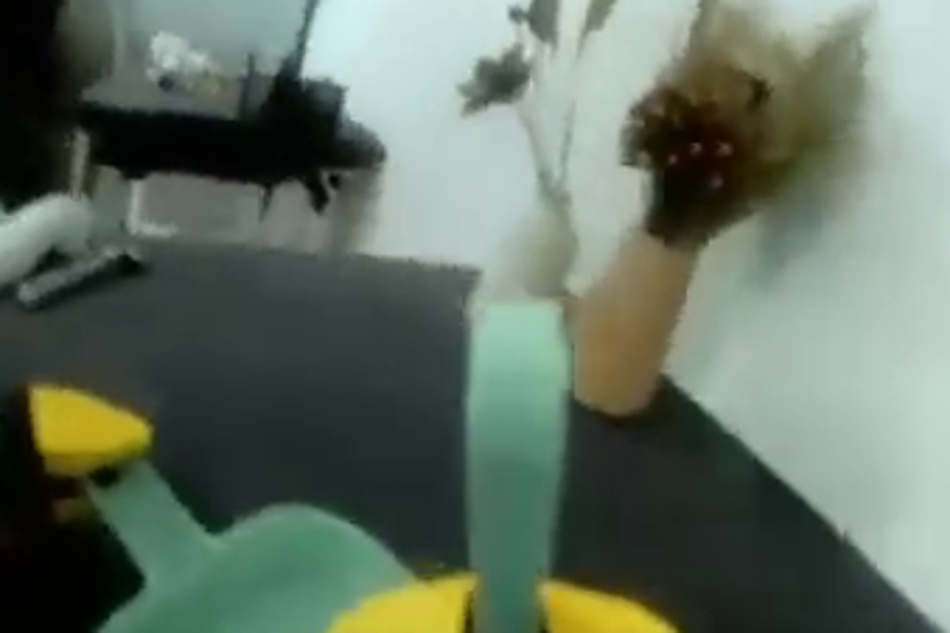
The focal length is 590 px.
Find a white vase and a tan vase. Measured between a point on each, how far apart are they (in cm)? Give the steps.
White vase: pixel (539, 250), depth ≈ 49.0 cm
Tan vase: pixel (617, 329), depth ≈ 42.6 cm
Offset across the image ≈ 8.3 cm
Depth offset = 49.0 - 42.6 = 6.4 cm
Distance = √(offset across the image² + depth offset²) = √(8.3² + 6.4²) = 10.5 cm
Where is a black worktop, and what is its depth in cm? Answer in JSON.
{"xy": [430, 385], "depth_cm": 41.0}
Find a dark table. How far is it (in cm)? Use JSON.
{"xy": [219, 149], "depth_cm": 103.8}
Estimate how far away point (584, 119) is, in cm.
69.0
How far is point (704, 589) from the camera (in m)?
0.296
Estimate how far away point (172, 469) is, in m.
0.250
